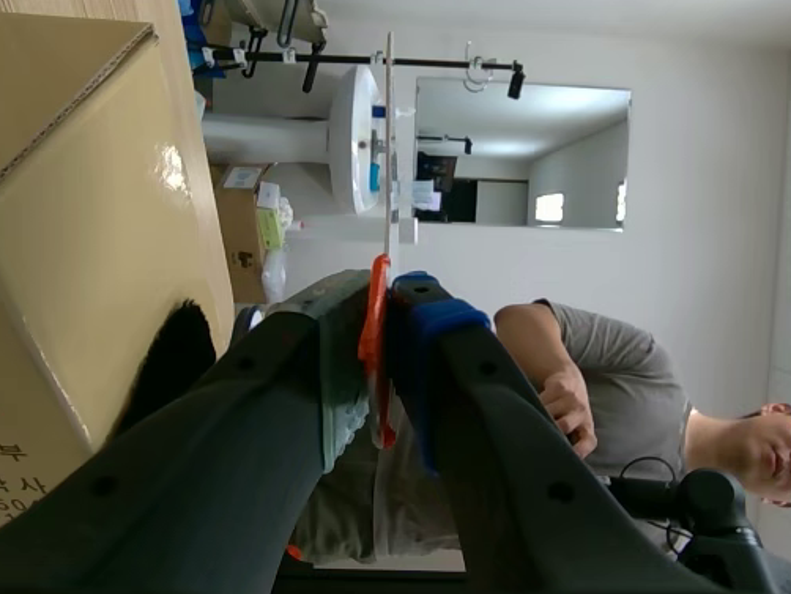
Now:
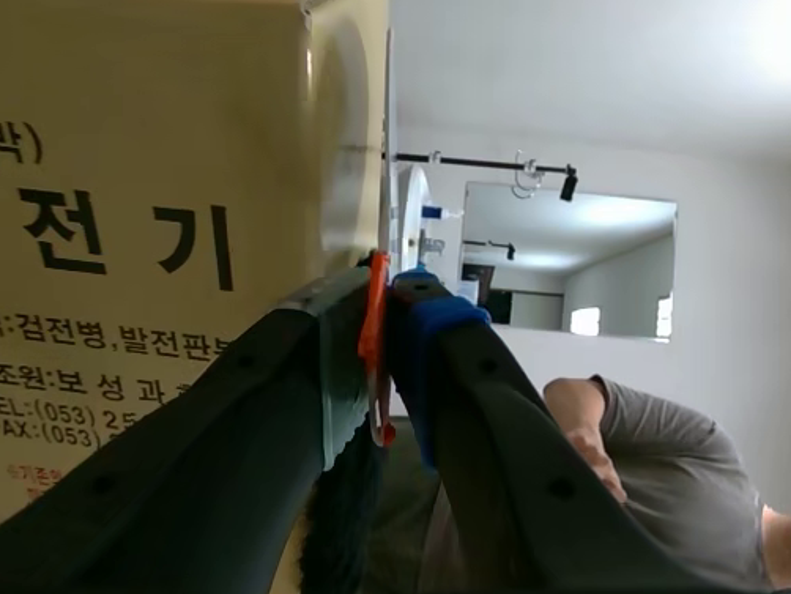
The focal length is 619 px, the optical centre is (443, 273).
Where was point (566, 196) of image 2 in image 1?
[513, 94]
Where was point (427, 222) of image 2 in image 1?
[378, 123]
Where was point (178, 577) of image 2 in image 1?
on the gripper
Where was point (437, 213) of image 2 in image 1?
[387, 113]
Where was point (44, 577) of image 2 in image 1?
on the gripper
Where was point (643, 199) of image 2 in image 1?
[596, 88]
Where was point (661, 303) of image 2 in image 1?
[620, 188]
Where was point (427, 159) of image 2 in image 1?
[369, 61]
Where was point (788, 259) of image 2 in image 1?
[740, 143]
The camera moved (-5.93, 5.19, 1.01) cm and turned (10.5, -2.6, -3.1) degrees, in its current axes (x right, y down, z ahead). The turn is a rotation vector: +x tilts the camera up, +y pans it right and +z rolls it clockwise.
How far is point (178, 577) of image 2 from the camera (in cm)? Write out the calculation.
Same point in image 1: it moves with the camera, so can't triangulate
Estimated depth: about 6.1 cm
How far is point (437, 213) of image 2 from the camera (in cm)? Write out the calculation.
Same point in image 1: (387, 113)
Lens distortion: small
Without the rotation = (387, 113) rotated by (-10.5, 2.6, 3.1) degrees = (422, 228)
Parallax in x = 422 - 437 = -15 px
Pixels from centre = 422 - 443 = -21 px
Depth = (focal length * move right - pixels from centre * move ahead) / parallax = (619 * (-5.93) - (-21) * 1.01) / (-15) = (-3670.67 - (-21.21)) / (-15) = -3649.46 / (-15) = 243.3 cm
